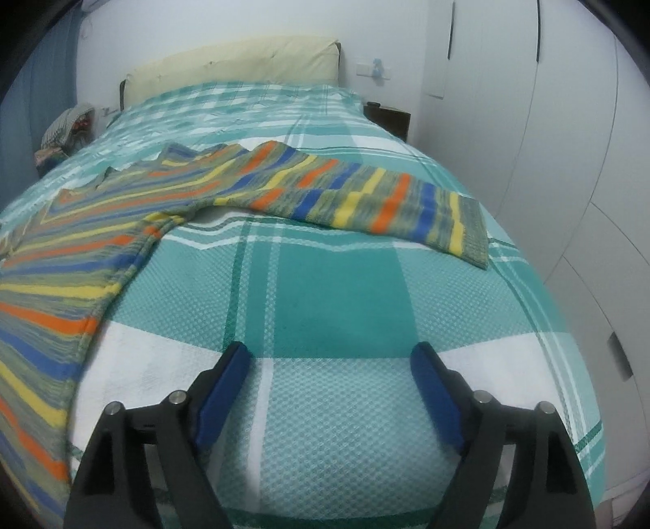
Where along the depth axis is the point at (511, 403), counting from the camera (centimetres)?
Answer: 7.9 centimetres
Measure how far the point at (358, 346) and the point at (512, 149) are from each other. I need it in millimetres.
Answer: 1076 millimetres
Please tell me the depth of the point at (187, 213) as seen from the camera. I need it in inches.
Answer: 6.7 inches
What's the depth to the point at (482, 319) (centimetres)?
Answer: 11.3 centimetres
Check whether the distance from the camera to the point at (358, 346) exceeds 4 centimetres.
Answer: yep
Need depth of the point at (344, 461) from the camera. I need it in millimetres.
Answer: 69 millimetres
